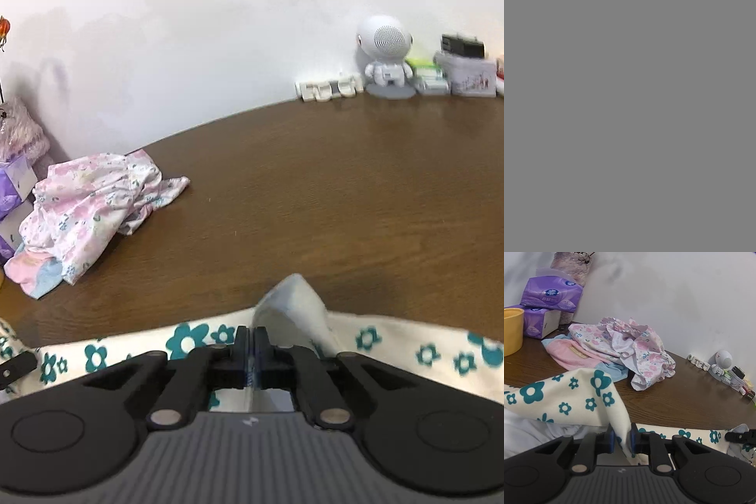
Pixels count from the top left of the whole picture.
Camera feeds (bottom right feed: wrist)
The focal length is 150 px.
Query: What's the camera depth reading for point <542, 392>? Tell me briefly.
Result: Roughly 0.119 m.
Query: What's the camera depth reading for the cream teal-flowered cloth at <560, 395>? Tell me briefly.
Result: Roughly 0.129 m.
Query: What's the camera depth reading for point <550, 323>? Tell me briefly.
Result: Roughly 0.291 m.
Query: What's the camera depth reading for point <533, 330>? Tell me briefly.
Result: Roughly 0.260 m.
